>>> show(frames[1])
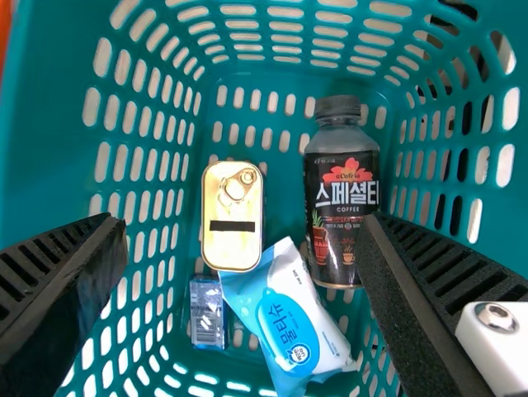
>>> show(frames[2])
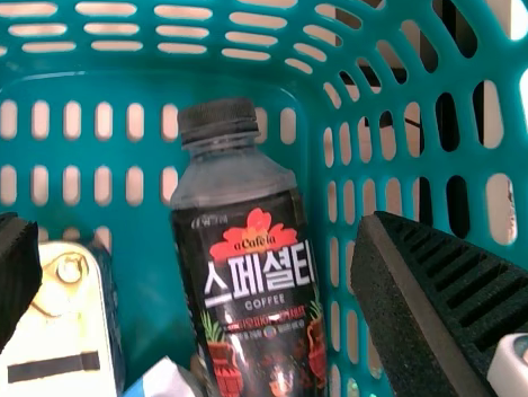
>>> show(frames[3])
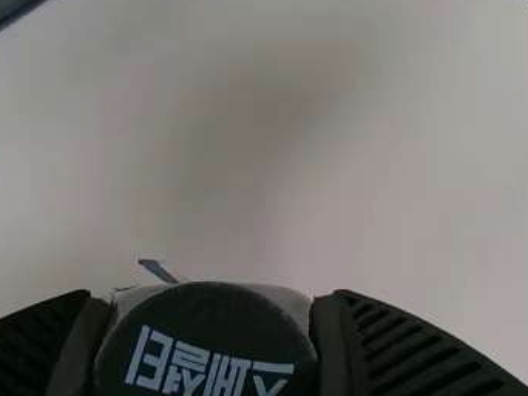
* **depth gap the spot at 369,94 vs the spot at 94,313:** 21.3 cm.
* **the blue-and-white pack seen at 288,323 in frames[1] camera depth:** 28.8 cm.
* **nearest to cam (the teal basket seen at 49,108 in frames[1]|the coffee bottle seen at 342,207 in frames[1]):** The teal basket.
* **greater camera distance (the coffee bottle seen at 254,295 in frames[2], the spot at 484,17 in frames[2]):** The coffee bottle seen at 254,295 in frames[2].
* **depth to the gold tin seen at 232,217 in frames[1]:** 29.3 cm.
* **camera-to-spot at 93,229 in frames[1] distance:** 10.2 cm.
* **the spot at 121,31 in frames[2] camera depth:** 20.7 cm.
